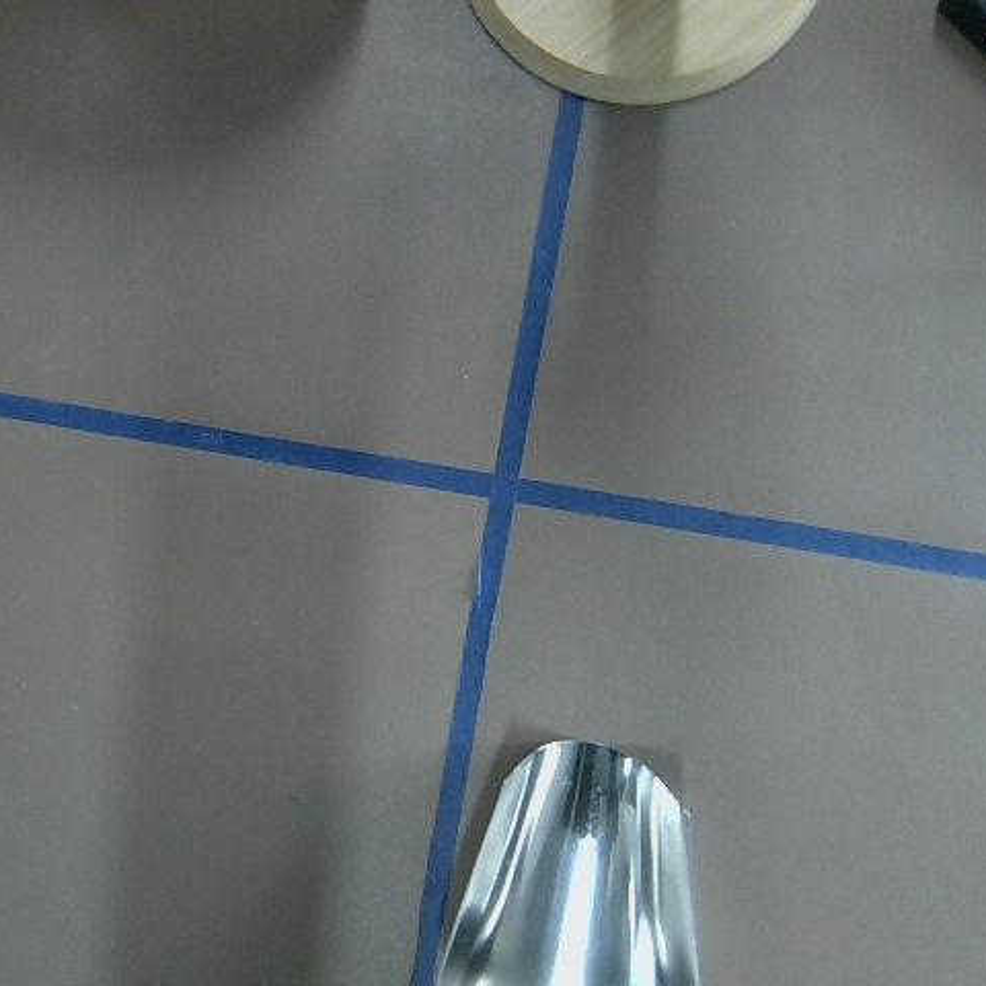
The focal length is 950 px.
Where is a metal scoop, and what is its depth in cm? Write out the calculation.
Location: (580, 898)
Endpoints: (475, 863), (691, 863)
Size in the image = 691 - 475 = 216 px
Actual size ≈ 8.4 cm
Distance = focal length * actual size / size in the image = 950 * 8.4 / 216 = 36.9 cm
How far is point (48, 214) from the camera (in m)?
0.40
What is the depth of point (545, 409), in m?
0.39
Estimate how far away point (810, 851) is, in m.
0.38
